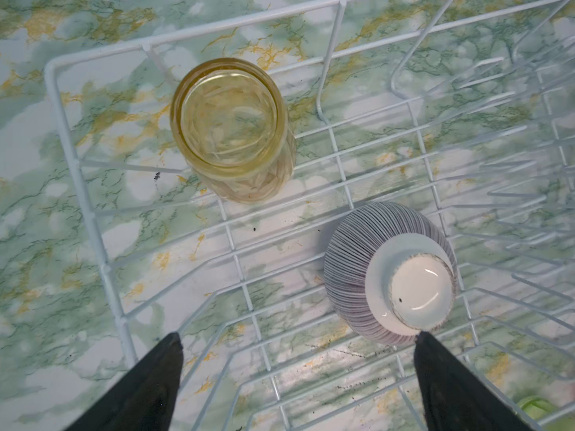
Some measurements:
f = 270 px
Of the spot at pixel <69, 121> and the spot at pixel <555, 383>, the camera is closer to the spot at pixel <69, 121>.
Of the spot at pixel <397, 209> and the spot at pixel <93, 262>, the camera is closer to the spot at pixel <397, 209>.
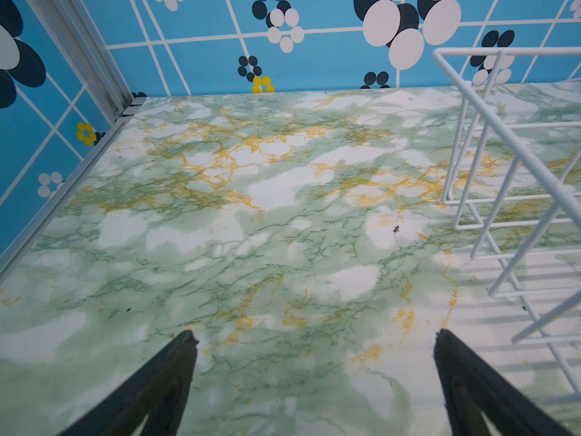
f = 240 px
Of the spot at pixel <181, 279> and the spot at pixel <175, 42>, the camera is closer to the spot at pixel <181, 279>.
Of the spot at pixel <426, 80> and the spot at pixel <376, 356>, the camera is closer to the spot at pixel <376, 356>.
